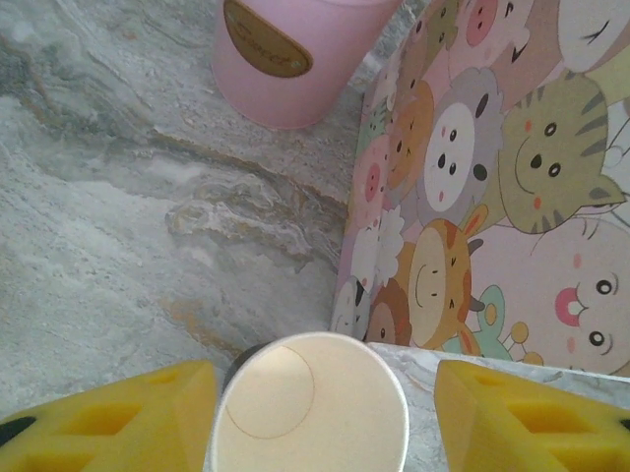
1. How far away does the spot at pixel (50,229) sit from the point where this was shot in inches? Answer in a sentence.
The distance between the lens and the spot at pixel (50,229) is 9.6 inches.
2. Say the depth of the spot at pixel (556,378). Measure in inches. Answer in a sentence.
Looking through the camera, the spot at pixel (556,378) is about 13.4 inches away.
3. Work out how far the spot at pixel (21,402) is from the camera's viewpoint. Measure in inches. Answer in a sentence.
Relative to the camera, the spot at pixel (21,402) sits at a depth of 8.7 inches.
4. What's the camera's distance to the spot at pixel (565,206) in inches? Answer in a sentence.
In this image, the depth of the spot at pixel (565,206) is roughly 4.4 inches.
